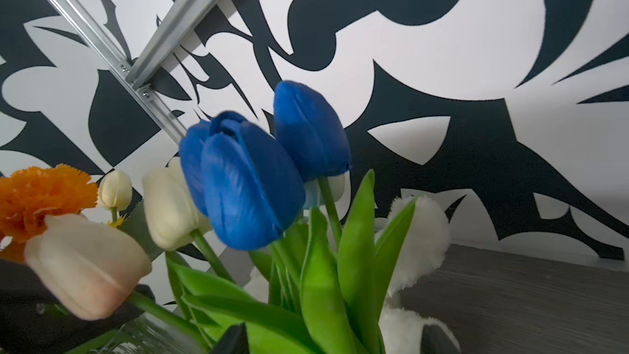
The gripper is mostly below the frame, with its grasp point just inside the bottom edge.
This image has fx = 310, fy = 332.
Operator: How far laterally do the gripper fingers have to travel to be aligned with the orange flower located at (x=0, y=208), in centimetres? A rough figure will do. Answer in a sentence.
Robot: The left-right offset of the orange flower located at (x=0, y=208) with respect to the end effector is 22 centimetres to the left.
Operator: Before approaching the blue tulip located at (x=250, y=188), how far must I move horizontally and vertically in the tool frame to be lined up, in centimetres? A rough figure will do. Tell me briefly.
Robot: It's 3 centimetres to the left and 4 centimetres up.
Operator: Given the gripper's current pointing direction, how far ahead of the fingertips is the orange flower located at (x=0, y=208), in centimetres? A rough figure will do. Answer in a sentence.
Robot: The approach-axis offset between the TCP and the orange flower located at (x=0, y=208) is 10 centimetres.
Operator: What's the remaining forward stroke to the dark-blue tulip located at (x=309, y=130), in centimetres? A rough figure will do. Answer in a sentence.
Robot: The approach-axis offset between the TCP and the dark-blue tulip located at (x=309, y=130) is 6 centimetres.
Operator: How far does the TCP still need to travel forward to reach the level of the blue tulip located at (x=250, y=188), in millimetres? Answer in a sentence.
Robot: The fingertips would come level with the blue tulip located at (x=250, y=188) after a forward move of 24 millimetres.
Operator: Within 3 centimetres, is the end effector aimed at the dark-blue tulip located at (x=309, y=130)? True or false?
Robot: False
